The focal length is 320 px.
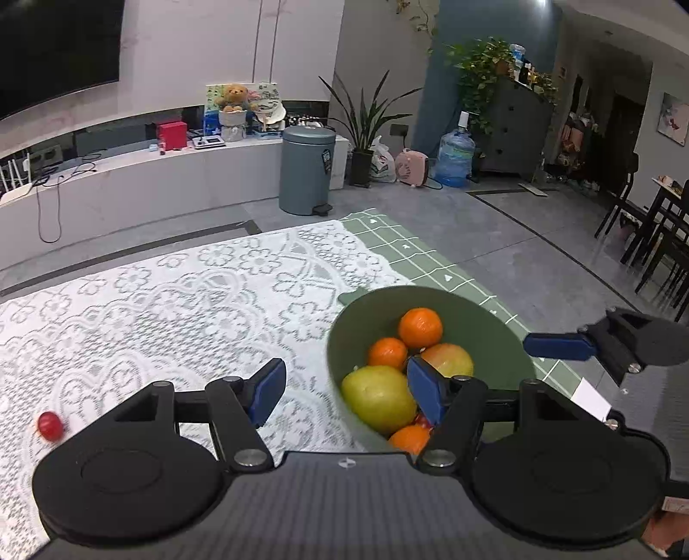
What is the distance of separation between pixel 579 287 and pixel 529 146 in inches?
75.96

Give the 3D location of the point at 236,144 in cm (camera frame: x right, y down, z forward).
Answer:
(-53.7, -70.4, 139.8)

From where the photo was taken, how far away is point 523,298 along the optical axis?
122.9 centimetres

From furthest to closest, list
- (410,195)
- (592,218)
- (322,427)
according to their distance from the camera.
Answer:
(592,218)
(410,195)
(322,427)

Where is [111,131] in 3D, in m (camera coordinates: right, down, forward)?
(-1.192, -0.792, 1.157)

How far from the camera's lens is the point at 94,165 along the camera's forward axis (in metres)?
1.086

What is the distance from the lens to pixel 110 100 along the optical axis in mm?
1028

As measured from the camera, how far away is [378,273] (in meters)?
0.490

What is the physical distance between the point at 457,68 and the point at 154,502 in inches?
108.50

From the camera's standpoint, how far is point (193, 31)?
104.9cm

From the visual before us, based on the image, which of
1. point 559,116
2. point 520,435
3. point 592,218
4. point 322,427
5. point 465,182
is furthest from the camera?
point 559,116

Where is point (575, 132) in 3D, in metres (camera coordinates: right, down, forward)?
(3.398, -2.304, 3.441)

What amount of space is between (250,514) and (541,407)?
0.083 metres

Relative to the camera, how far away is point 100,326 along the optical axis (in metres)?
0.322

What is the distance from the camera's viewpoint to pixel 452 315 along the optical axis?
1.115ft

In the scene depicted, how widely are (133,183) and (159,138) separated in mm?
281

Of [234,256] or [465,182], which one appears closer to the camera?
[234,256]

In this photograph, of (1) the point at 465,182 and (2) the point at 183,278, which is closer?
(2) the point at 183,278

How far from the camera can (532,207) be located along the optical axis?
2.280m

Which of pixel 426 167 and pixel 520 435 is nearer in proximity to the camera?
pixel 520 435

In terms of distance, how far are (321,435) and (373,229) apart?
0.420 metres

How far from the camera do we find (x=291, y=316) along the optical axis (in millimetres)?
393

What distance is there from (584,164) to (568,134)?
2.105ft
